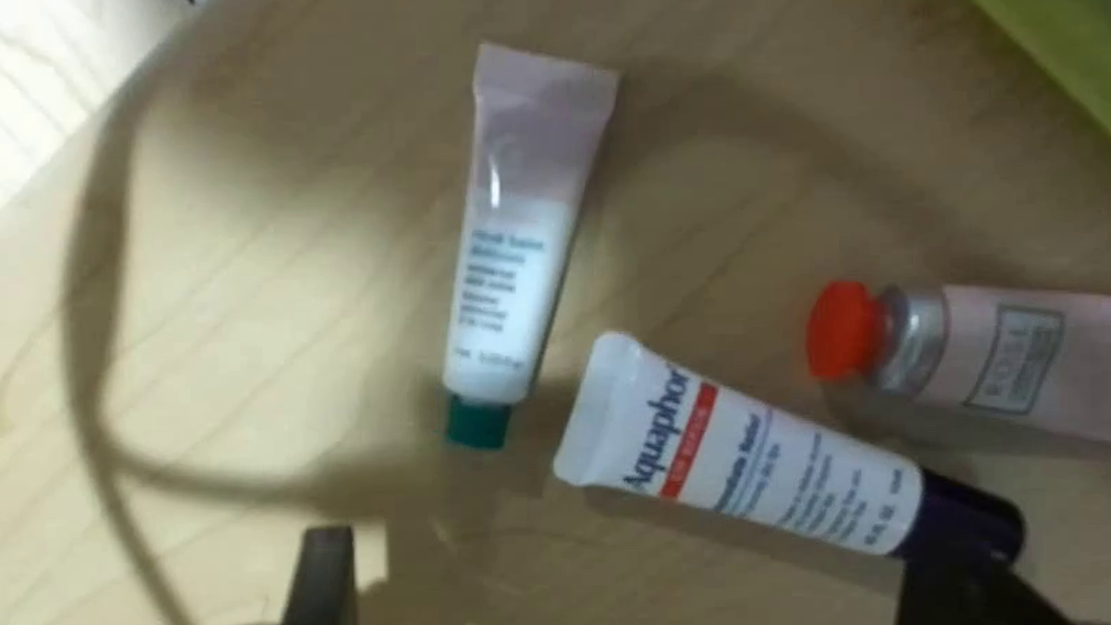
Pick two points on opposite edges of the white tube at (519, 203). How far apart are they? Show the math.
True size ≈ 7.1 cm
Edge pixels: (466, 446), (551, 57)
Apparent size = √((551 − 466)² + (446 − 57)²) = 398 px
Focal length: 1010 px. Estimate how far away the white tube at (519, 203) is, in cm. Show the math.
Depth = focal length × true size ÷ apparent size = 1010 × 7.1 ÷ 398 = 18.0 cm
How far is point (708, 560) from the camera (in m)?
0.20
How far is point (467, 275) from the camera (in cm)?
18.4
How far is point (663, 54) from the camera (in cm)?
17.3
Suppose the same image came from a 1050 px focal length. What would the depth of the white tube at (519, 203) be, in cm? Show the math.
Depth = focal length × true size ÷ apparent size = 1050 × 7.1 ÷ 398 = 18.7 cm
